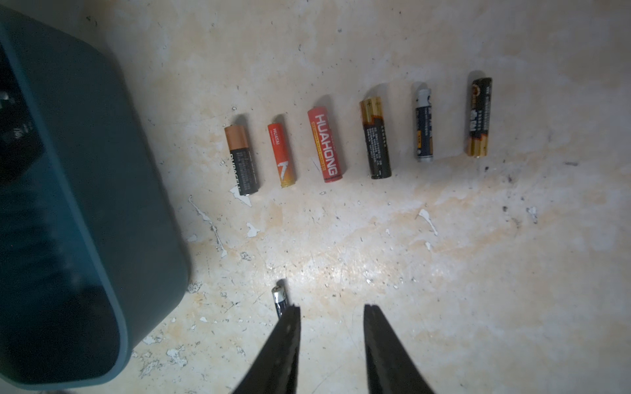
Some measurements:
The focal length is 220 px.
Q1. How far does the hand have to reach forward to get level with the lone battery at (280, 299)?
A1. 2.5in forward.

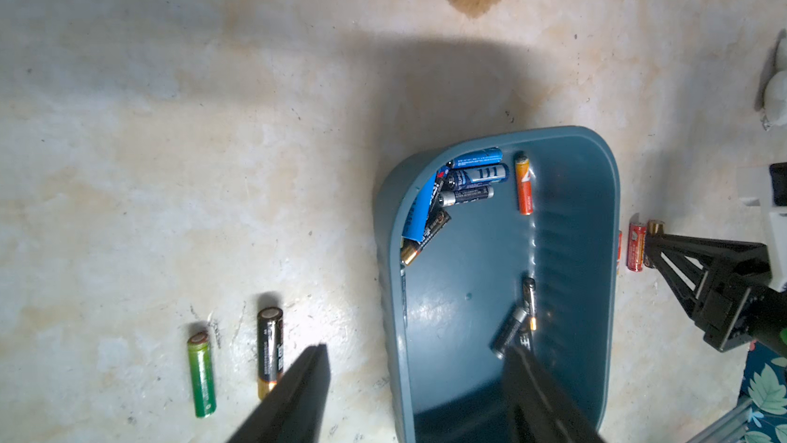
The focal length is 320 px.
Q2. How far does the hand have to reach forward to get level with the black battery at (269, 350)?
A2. 2.3in forward.

